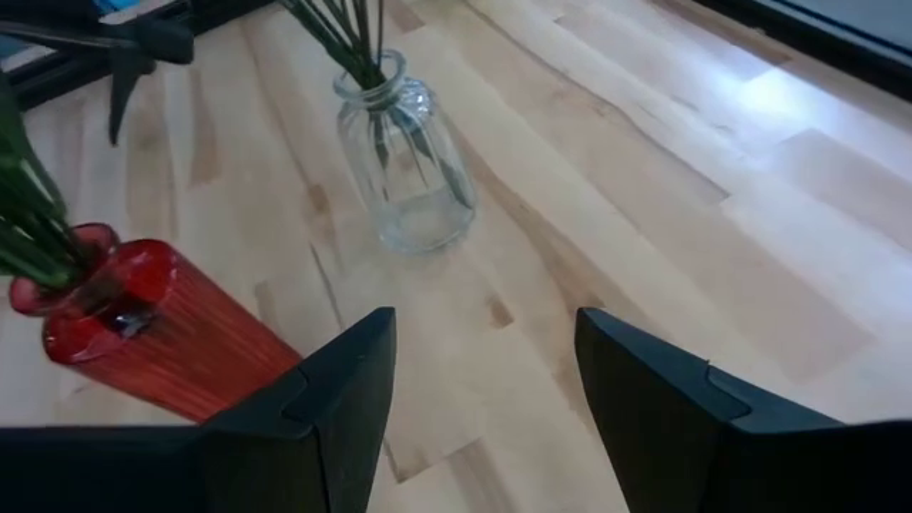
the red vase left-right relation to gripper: Left.
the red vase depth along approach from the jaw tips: 4.3 cm.
